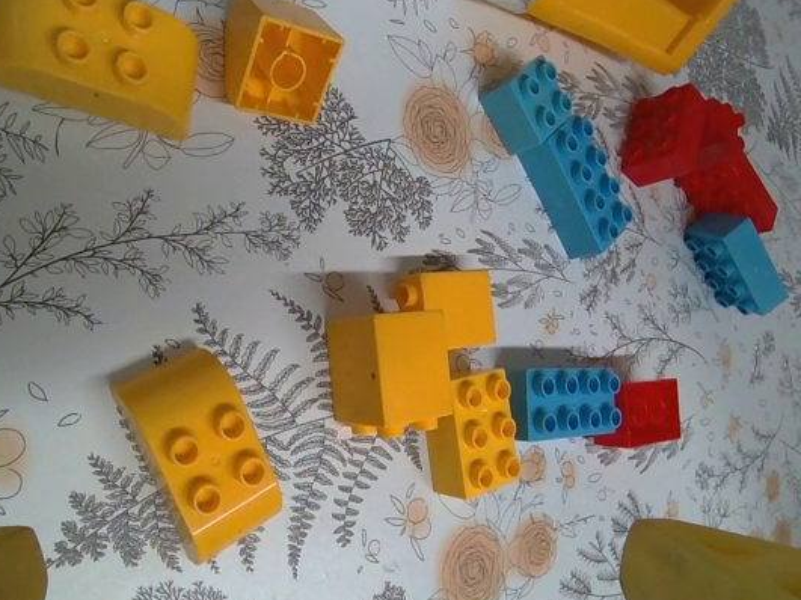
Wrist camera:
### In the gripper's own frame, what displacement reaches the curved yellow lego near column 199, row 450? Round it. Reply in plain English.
Move 4 cm to the left, 3 cm down and 7 cm forward.

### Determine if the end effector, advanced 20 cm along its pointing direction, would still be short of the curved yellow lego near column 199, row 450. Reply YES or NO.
NO

